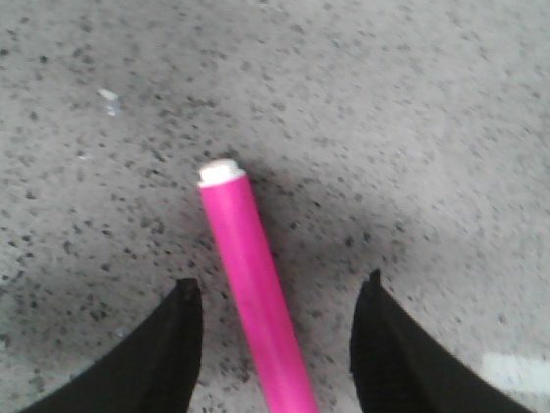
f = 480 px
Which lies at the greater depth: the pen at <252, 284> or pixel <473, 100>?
pixel <473, 100>
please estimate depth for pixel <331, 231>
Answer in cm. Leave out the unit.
17.9
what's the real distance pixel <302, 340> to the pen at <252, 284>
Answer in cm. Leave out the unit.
3.7
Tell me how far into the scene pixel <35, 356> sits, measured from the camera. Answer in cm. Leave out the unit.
14.8
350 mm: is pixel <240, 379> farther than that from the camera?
No
